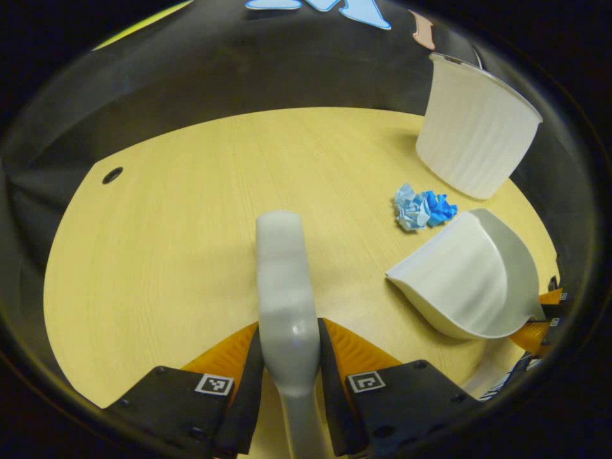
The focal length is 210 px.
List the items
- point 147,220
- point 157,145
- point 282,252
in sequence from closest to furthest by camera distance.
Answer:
point 282,252, point 147,220, point 157,145

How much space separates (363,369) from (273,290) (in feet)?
0.254

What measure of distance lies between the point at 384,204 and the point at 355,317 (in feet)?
0.532

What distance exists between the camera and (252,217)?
0.222m

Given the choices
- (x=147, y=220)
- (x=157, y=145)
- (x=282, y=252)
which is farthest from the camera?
(x=157, y=145)

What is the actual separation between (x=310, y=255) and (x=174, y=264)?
0.143m

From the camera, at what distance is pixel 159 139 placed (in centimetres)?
34.1

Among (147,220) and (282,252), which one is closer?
(282,252)

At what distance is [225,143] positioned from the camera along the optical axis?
1.037ft

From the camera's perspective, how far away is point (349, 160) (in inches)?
11.84

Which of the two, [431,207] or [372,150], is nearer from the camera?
[431,207]

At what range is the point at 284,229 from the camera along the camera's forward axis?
0.151m

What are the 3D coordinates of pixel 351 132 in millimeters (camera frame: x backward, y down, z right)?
(-363, -220, 96)

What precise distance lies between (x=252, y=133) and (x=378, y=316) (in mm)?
384

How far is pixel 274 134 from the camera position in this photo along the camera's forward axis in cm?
33.7

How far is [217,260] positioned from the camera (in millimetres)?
187

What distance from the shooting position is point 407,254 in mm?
208

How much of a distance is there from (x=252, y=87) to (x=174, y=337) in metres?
0.521

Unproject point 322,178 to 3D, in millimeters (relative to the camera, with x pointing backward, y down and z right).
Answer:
(-269, -78, 24)

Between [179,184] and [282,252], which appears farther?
[179,184]

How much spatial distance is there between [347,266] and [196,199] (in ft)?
0.669

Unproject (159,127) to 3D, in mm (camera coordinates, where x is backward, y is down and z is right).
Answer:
(-332, -282, -338)

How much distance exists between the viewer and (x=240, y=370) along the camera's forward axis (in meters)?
0.074
